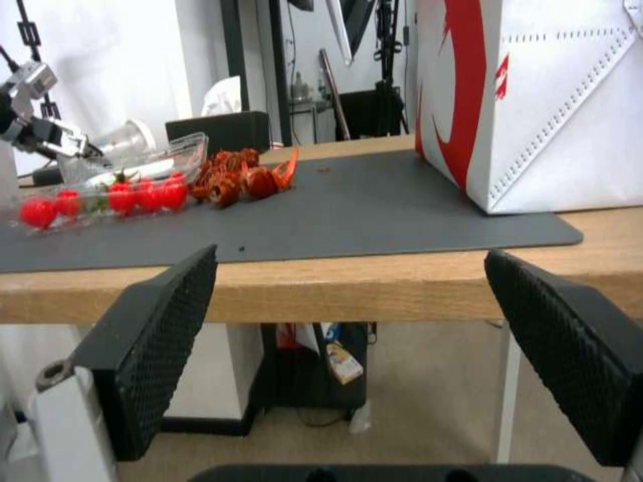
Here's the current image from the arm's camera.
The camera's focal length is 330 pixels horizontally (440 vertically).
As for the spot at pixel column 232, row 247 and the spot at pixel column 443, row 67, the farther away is the spot at pixel column 443, row 67.
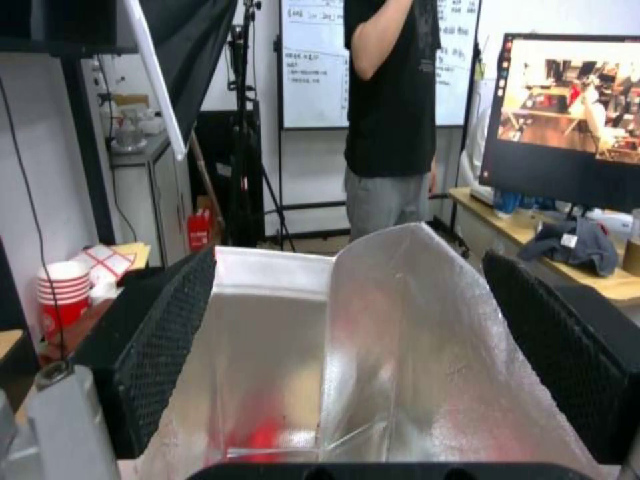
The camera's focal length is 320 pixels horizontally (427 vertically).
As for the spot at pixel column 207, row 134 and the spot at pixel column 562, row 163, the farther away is the spot at pixel column 207, row 134.
